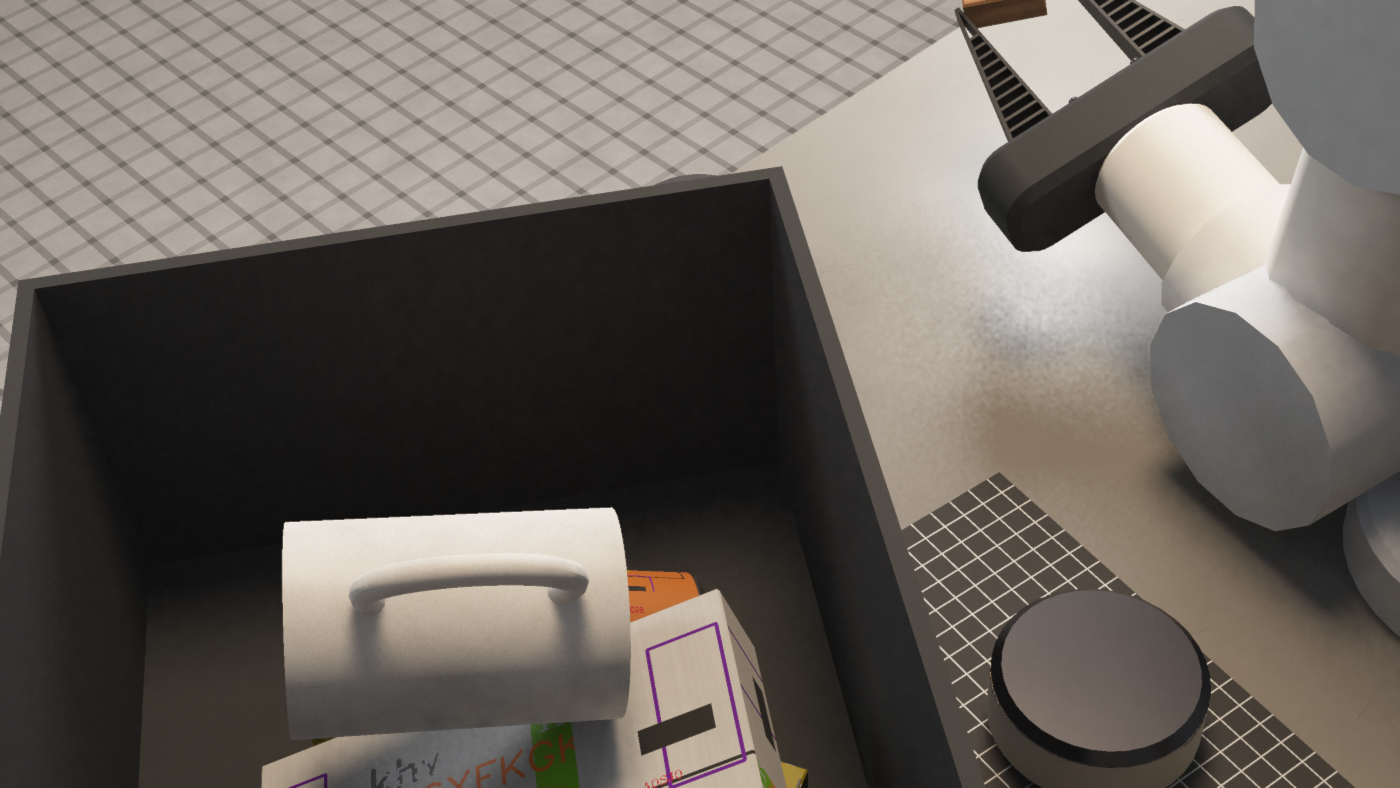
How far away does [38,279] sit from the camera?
709 millimetres

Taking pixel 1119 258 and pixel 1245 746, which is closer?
pixel 1245 746

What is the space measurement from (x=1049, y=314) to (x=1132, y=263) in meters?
0.06

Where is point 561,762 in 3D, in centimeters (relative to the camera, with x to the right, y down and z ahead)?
(-4.9, 13.0, 64.9)

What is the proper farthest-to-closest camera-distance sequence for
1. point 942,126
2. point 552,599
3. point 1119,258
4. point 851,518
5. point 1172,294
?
point 942,126 → point 1119,258 → point 1172,294 → point 851,518 → point 552,599

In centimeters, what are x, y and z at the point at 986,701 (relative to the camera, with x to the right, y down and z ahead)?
(11.7, 12.6, 75.3)

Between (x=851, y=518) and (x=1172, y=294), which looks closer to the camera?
(x=851, y=518)

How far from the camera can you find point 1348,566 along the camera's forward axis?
0.79 meters

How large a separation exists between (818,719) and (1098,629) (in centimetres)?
11.8

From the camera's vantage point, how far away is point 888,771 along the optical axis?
66.5 centimetres

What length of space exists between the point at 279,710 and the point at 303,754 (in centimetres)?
7.0

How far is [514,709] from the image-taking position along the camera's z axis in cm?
61.2

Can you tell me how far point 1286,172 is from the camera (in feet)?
3.21

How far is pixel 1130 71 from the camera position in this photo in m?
0.85

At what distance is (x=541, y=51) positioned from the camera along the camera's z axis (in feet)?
8.43

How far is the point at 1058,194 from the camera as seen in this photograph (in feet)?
2.78

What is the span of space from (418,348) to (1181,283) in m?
0.33
